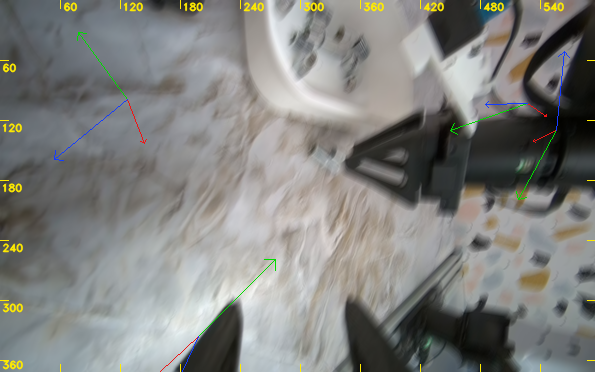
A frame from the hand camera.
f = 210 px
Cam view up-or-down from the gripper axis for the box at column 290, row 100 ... up
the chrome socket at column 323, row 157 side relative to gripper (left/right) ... right
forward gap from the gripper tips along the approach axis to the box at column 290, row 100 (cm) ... 14
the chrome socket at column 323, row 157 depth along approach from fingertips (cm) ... 19
